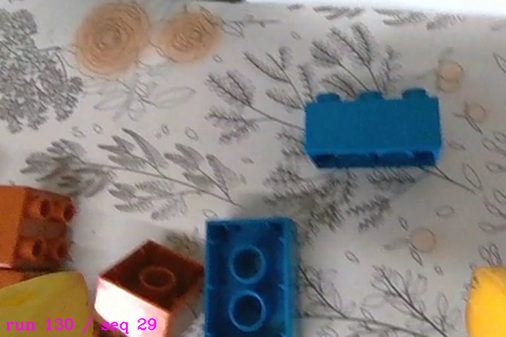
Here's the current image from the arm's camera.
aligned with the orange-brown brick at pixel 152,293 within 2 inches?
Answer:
Nope
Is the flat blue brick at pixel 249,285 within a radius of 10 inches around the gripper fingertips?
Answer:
Yep
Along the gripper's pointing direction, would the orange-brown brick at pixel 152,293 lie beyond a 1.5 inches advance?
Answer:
Yep
